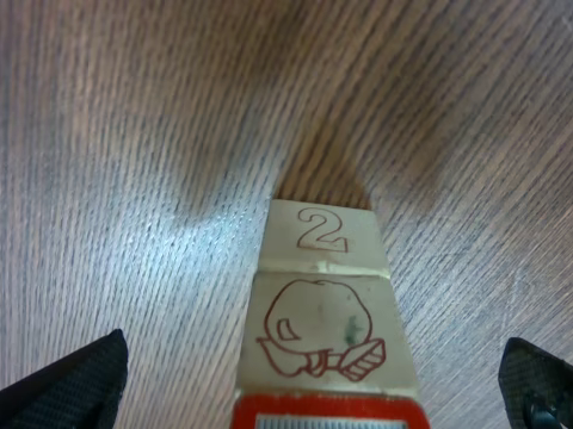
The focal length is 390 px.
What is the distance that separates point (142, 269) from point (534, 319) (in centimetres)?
13.6

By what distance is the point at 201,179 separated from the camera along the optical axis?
0.367ft

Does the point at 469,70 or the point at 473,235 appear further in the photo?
the point at 473,235

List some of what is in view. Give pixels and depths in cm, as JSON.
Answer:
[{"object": "tower", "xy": [320, 311], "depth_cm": 7.9}]

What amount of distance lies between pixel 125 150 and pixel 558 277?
13.9cm

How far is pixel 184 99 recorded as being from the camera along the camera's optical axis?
10.1 centimetres

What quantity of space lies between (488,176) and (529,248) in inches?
1.21

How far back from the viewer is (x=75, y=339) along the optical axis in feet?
0.489

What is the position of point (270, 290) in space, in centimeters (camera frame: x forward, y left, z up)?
(8.3, 0.3, -1.6)

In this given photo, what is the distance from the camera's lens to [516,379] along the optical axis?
8.4 cm

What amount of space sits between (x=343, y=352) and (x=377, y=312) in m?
0.013

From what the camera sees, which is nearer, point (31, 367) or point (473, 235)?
point (473, 235)

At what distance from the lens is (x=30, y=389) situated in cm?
6.9

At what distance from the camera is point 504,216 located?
0.364 ft

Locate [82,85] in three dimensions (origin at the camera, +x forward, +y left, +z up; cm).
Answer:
(10.1, 5.1, 3.3)

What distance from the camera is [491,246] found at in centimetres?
11.6

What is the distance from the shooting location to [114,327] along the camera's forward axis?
0.475ft
